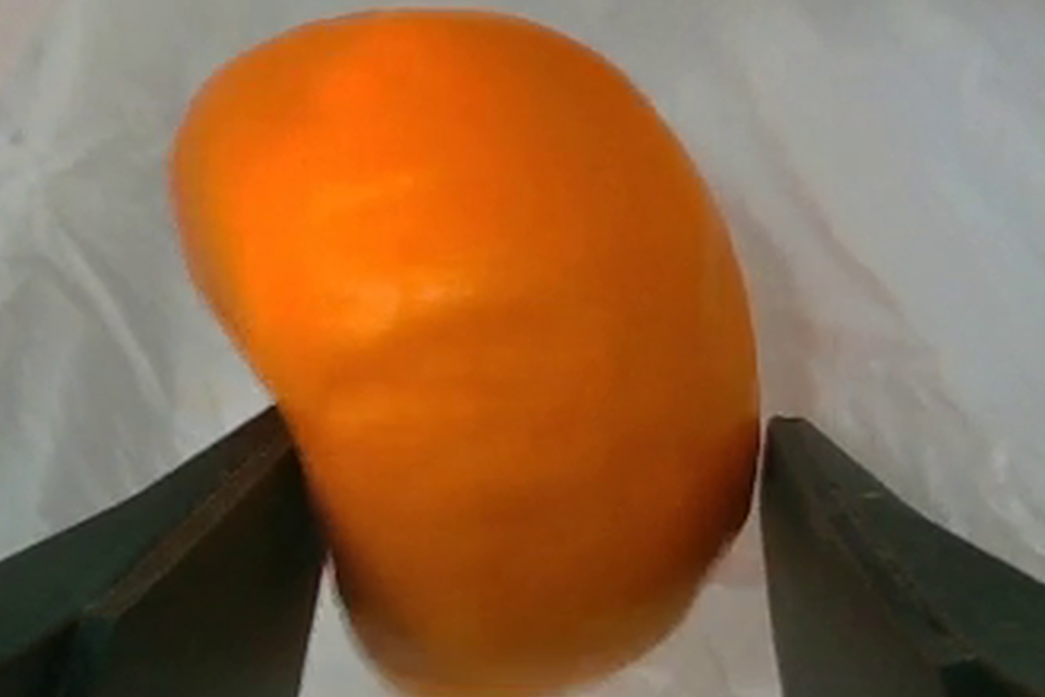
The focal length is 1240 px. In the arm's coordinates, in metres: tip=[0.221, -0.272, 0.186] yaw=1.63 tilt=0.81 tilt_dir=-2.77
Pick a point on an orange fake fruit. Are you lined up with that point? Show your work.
Orange fake fruit: pixel (470, 343)
Going straight down, the gripper lands at: (534, 450)
Offset right in the image ≈ 0.002 m
Offset up in the image ≈ 0.016 m
Image right, in the arm's axes = (cos(yaw), sin(yaw)) = (cos(1.63), sin(1.63)) = (-0.059, 0.998)
Image up, in the arm's axes = (-sin(yaw), cos(yaw)) = (-0.998, -0.059)
Move = offset right × image right + offset up × image up = 0.002 × (-0.059, 0.998) + 0.016 × (-0.998, -0.059) = (-0.016, 0.001) m
New position = tip + move = (0.221, -0.272) + (-0.016, 0.001) = (0.205, -0.271) m
Distance to move = √((-0.016)² + 0.001²) = 0.016 m
Lined up (within 0.02 m)? 0.016 < 0.02, so yes
